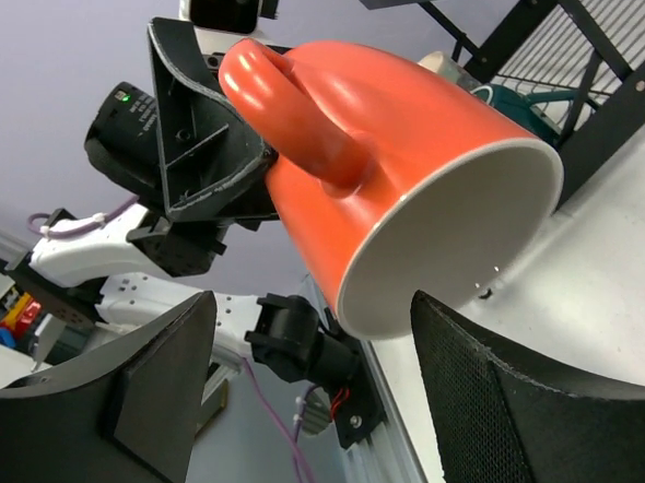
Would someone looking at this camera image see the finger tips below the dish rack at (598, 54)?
yes
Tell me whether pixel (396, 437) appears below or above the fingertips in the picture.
below
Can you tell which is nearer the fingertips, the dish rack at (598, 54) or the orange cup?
orange cup
